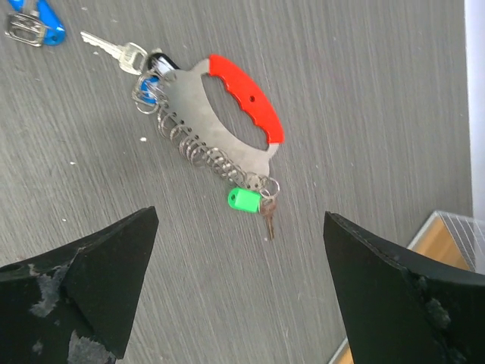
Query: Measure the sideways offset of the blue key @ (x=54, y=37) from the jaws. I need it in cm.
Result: Maybe 14.6 centimeters to the left.
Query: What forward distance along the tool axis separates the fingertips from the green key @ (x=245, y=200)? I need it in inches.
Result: I'd say 4.2 inches.
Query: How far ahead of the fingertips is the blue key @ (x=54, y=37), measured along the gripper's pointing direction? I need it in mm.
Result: The blue key @ (x=54, y=37) is 152 millimeters ahead.
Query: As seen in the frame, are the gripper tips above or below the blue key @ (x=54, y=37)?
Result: In the frame, the gripper tips are below the blue key @ (x=54, y=37).
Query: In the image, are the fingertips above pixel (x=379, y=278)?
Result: Yes.
